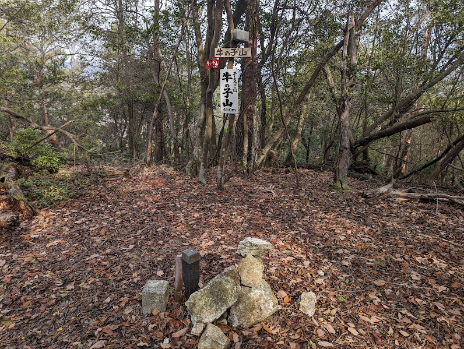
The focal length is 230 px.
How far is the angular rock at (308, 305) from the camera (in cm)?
293.6
